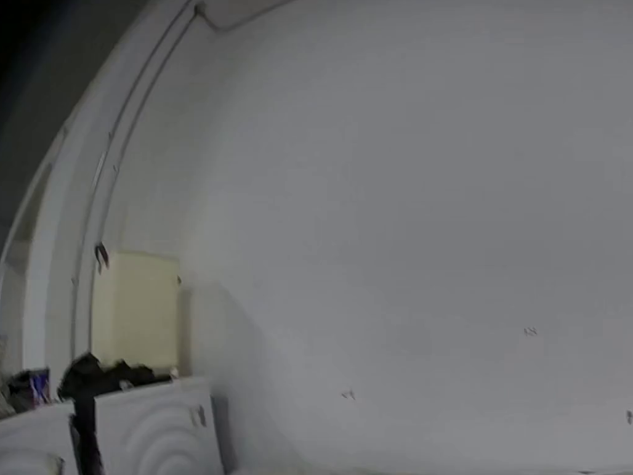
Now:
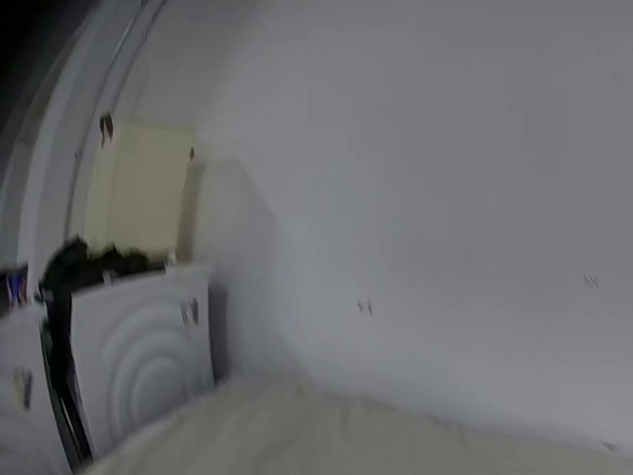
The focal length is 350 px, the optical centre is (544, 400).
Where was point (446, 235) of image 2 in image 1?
[403, 319]
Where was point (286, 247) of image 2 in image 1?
[272, 352]
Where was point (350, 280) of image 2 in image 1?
[331, 372]
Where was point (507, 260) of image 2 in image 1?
[456, 330]
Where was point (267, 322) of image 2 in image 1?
[266, 420]
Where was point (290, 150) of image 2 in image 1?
[264, 269]
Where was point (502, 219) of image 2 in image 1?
[444, 297]
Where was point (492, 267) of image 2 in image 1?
[445, 339]
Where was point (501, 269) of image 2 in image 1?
[453, 339]
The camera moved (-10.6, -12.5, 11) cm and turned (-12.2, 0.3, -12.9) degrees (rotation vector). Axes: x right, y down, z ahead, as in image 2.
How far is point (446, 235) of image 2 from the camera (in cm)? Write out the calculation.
Match in image 1: (403, 319)
Lens distortion: too large to triangulate
Depth ≈ 87.7 cm
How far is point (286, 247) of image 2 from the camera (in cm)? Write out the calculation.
Match in image 1: (272, 352)
Lens distortion: too large to triangulate
Depth ≈ 85.5 cm
